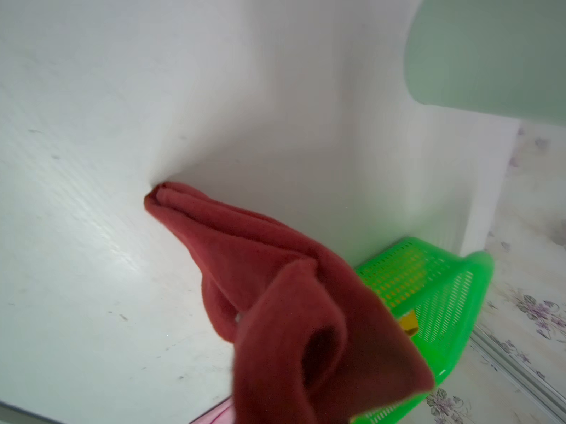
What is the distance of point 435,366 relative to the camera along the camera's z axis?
0.467m

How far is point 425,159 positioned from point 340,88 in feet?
0.537

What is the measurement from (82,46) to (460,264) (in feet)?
1.265

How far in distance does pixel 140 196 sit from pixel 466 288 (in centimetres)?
42.3

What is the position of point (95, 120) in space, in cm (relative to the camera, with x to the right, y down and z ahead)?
(-12.0, -5.5, 15.7)

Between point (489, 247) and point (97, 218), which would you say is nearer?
point (97, 218)

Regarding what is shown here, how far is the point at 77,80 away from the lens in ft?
0.478

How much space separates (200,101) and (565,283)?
68.9 cm

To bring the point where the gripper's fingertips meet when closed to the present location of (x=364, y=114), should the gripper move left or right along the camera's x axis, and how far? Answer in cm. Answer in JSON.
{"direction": "right", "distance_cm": 7.7}

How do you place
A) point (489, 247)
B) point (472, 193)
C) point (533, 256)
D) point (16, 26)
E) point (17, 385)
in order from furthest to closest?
point (489, 247) > point (533, 256) > point (472, 193) > point (17, 385) > point (16, 26)

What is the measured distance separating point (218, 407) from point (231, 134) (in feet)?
1.224

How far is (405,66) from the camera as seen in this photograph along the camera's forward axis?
0.224m

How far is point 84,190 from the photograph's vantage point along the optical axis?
0.171 metres

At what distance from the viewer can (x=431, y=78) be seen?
0.208 meters

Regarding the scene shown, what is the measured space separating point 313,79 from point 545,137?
42.2 cm

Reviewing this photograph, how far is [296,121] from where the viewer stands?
0.210 metres

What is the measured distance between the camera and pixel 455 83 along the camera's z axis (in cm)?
19.1

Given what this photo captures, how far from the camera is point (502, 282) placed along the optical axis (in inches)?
21.75

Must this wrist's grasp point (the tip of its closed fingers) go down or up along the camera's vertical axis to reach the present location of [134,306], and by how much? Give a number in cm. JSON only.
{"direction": "down", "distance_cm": 3.3}

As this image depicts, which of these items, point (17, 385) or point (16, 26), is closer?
point (16, 26)

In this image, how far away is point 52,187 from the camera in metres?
0.164

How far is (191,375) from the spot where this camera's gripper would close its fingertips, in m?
0.280

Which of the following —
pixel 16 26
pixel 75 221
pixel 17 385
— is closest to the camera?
pixel 16 26

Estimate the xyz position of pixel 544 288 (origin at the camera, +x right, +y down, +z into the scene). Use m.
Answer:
(0.547, 0.150, 0.474)

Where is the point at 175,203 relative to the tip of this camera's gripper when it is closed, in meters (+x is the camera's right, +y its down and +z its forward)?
(-0.079, -0.055, 0.073)

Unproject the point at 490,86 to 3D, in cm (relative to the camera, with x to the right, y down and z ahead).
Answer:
(15.4, -8.7, 16.9)
